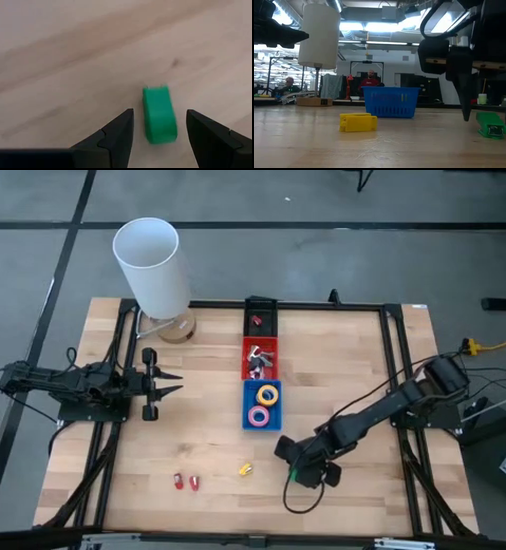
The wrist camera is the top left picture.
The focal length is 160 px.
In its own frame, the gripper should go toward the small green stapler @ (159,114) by three millimetres left and five millimetres up.
